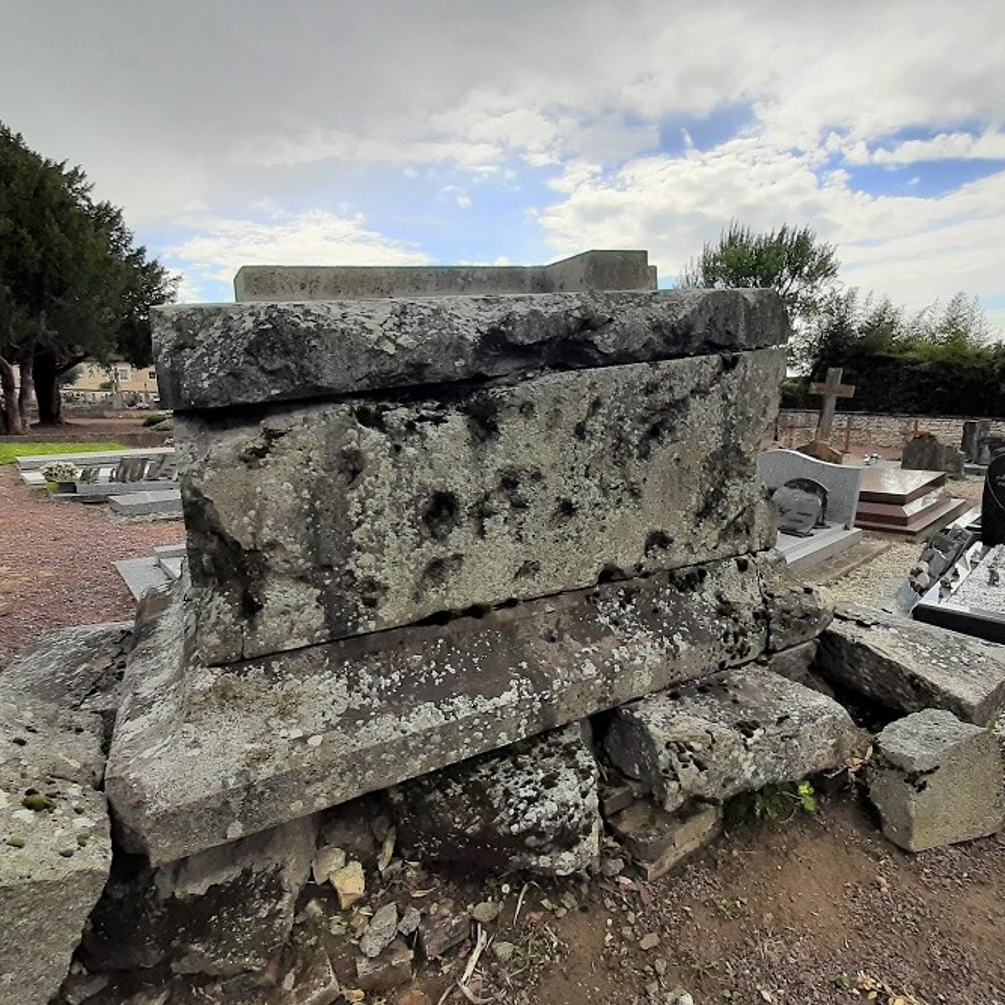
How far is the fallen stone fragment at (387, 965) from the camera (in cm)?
176.1
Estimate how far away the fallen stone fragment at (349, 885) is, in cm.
187.6
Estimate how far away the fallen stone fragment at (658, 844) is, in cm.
220.1
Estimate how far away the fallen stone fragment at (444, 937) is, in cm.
186.5
